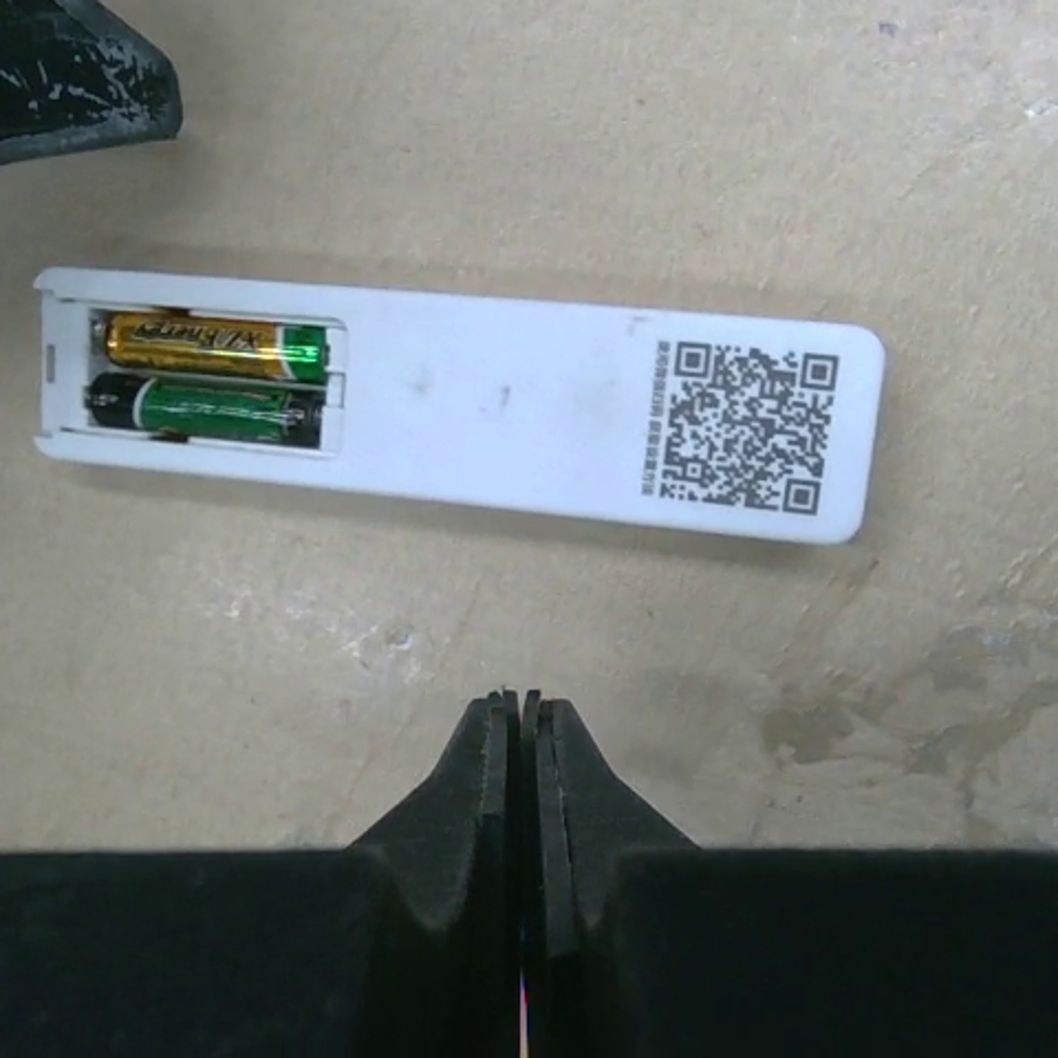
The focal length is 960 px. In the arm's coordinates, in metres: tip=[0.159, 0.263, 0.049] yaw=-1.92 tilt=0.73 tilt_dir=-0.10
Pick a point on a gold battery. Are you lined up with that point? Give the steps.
Gold battery: pixel (153, 340)
Going straight down, the gripper lands at: (571, 657)
Offset right in the picture ≈ -0.072 m
Offset up in the picture ≈ 0.060 m
Picture right, in the arm's axes = (cos(yaw), sin(yaw)) = (cos(-1.92), sin(-1.92)) = (-0.342, -0.940)
Picture up, in the arm's axes = (-sin(yaw), cos(yaw)) = (0.940, -0.342)
Move = offset right × picture right + offset up × picture up = -0.072 × (-0.342, -0.940) + 0.060 × (0.940, -0.342) = (0.081, 0.047) m
New position = tip + move = (0.159, 0.263) + (0.081, 0.047) = (0.240, 0.310) m
Length of the move = √(0.081² + 0.047²) = 0.094 m
Lined up (within 0.02 m)? 0.094 ≥ 0.02, so no
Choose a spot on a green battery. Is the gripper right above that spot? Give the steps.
Green battery: pixel (133, 402)
Going straight down, the gripper lands at: (571, 657)
Offset right in the picture ≈ -0.077 m
Offset up in the picture ≈ 0.048 m
Picture right, in the arm's axes = (cos(yaw), sin(yaw)) = (cos(-1.92), sin(-1.92)) = (-0.342, -0.940)
Picture up, in the arm's axes = (-sin(yaw), cos(yaw)) = (0.940, -0.342)
Move = offset right × picture right + offset up × picture up = -0.077 × (-0.342, -0.940) + 0.048 × (0.940, -0.342) = (0.071, 0.056) m
New position = tip + move = (0.159, 0.263) + (0.071, 0.056) = (0.230, 0.319) m
Length of the move = √(0.071² + 0.056²) = 0.090 m
Lined up (within 0.02 m)? 0.090 ≥ 0.02, so no
